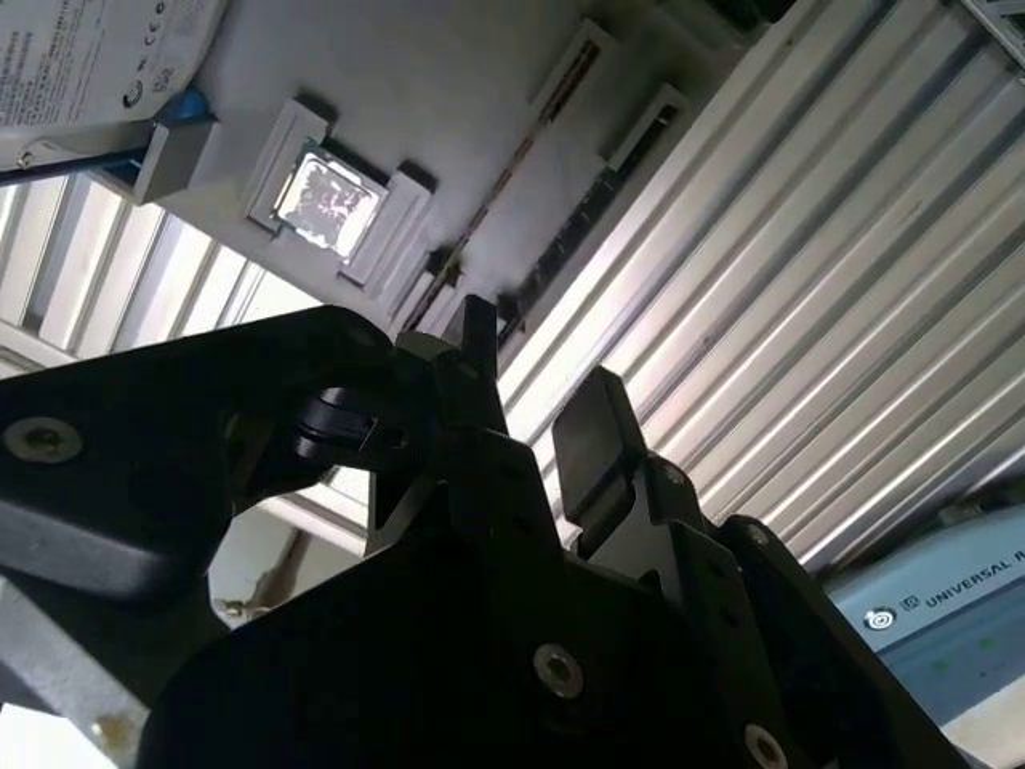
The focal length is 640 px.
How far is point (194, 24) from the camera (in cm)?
21.8
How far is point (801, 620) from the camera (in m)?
0.095
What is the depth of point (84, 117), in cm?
19.2
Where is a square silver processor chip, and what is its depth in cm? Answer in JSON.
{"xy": [329, 201], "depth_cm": 25.6}
